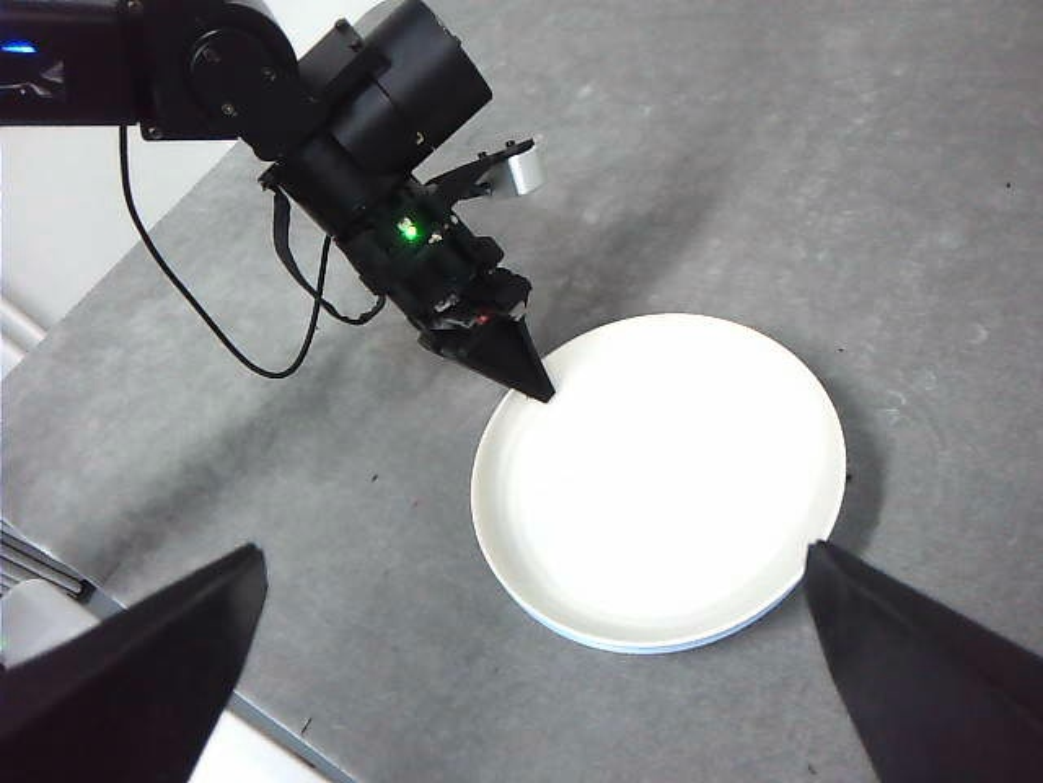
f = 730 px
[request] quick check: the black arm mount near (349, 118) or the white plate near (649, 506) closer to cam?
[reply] the black arm mount
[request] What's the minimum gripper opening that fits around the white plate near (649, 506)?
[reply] 20.0 centimeters
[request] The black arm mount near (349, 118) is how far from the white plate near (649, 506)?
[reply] 25.7 centimeters
